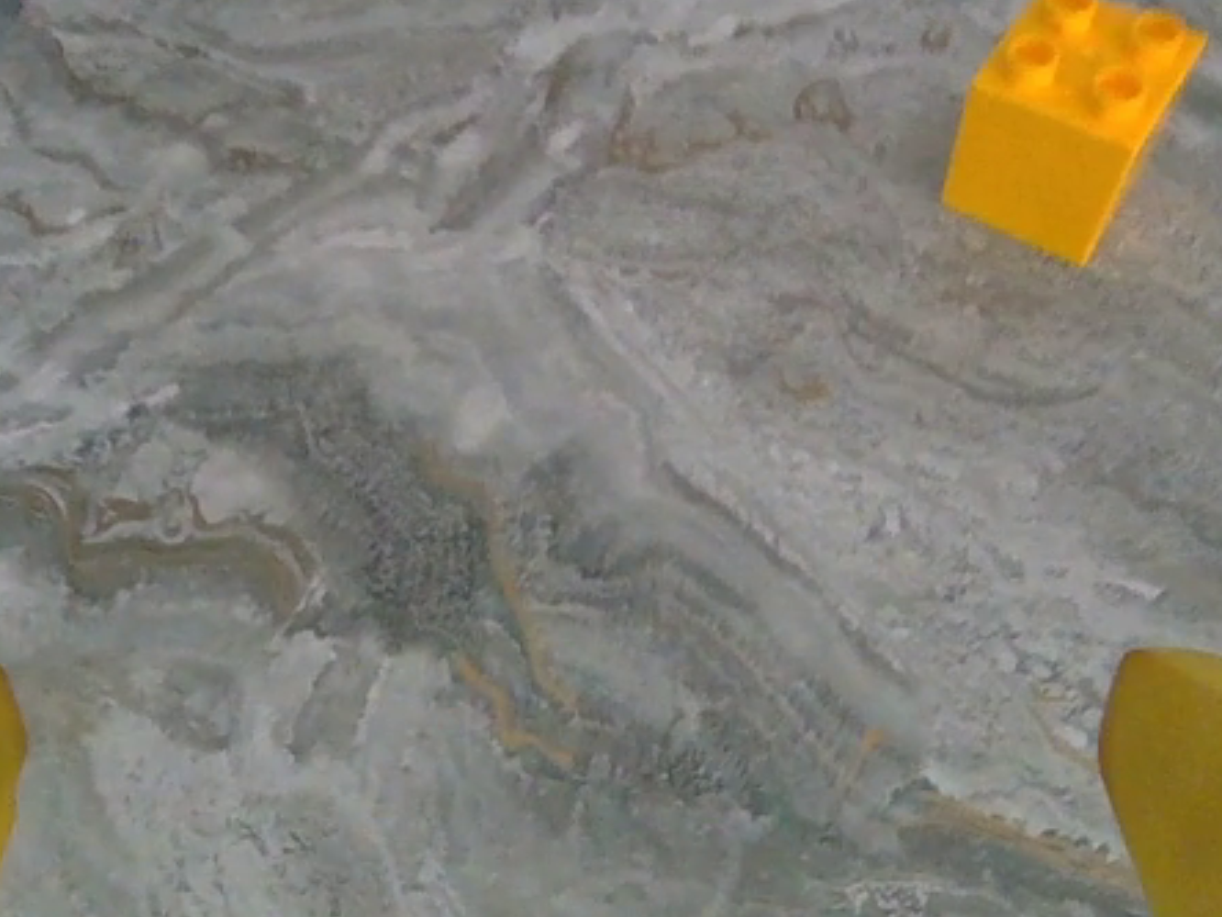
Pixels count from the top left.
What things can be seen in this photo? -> A yellow-orange studded toy brick, a grey marbled surface, and yellow gripper fingertips
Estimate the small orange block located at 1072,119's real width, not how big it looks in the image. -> 3.2 cm
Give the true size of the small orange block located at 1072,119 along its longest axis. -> 4.8 cm
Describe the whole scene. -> A camera looks down on a grey, stone-like surface with white, dark and rusty-brown veins. A yellow-orange toy brick with round studs on top sits near the top right corner. Dull yellow gripper fingers show at the left and right edges, and nothing is held between them.
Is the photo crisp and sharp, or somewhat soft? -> Somewhat soft and grainy
